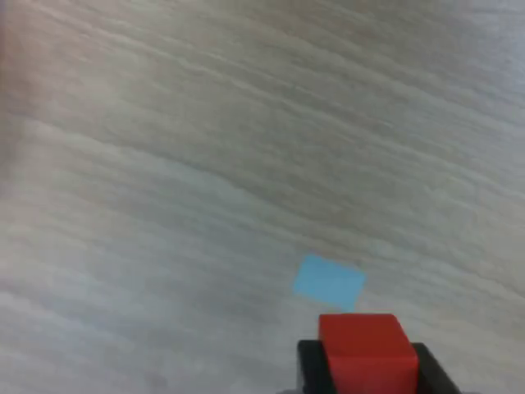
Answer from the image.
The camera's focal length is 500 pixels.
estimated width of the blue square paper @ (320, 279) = 1.9 centimetres.
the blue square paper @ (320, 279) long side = 2.7 centimetres.
